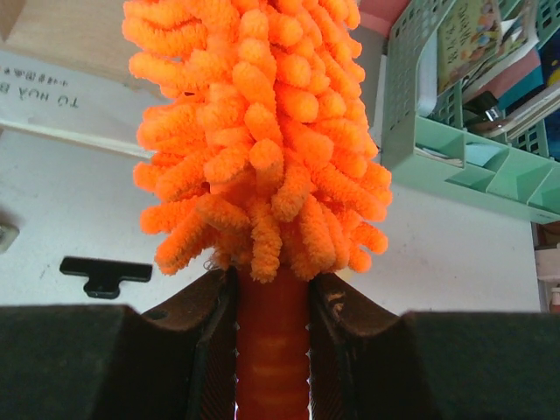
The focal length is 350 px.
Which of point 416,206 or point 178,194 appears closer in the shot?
point 178,194

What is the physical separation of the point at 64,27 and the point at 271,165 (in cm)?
21.9

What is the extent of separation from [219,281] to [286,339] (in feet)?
0.09

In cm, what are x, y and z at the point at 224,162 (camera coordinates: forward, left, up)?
(9.0, 1.4, 1.3)

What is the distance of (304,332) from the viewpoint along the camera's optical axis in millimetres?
108

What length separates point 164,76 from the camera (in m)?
0.10

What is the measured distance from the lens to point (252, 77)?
0.293ft

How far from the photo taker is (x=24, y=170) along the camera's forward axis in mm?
425

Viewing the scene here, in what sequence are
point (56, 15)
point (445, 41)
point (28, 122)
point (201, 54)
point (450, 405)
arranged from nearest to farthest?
point (450, 405)
point (201, 54)
point (56, 15)
point (28, 122)
point (445, 41)

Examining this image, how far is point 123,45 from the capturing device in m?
0.23

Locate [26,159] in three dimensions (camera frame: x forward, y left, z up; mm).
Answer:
(429, 316, 68)

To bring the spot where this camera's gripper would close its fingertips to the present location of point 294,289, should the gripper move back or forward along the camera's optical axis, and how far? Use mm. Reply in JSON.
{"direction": "back", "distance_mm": 43}

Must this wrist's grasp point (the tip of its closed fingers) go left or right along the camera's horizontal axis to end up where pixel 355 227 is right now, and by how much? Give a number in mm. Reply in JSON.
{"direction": "right", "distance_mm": 27}

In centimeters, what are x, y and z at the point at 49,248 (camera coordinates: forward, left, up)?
(40.7, 27.2, -4.1)

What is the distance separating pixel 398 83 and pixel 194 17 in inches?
21.47

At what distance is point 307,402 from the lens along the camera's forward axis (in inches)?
4.16

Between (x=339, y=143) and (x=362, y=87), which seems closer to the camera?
(x=339, y=143)

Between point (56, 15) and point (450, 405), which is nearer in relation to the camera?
point (450, 405)

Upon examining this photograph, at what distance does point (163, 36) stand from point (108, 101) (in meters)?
0.27

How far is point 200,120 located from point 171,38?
0.03 m

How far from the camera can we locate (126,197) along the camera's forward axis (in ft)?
1.47

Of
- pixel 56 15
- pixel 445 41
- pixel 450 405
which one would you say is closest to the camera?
pixel 450 405

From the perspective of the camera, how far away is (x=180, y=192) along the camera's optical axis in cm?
9.7

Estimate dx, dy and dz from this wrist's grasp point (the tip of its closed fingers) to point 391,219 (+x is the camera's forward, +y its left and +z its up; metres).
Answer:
(0.390, -0.177, 0.009)

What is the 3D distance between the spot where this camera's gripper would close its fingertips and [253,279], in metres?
0.04

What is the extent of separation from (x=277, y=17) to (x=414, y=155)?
1.394 ft

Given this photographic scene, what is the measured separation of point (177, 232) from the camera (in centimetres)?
9.7
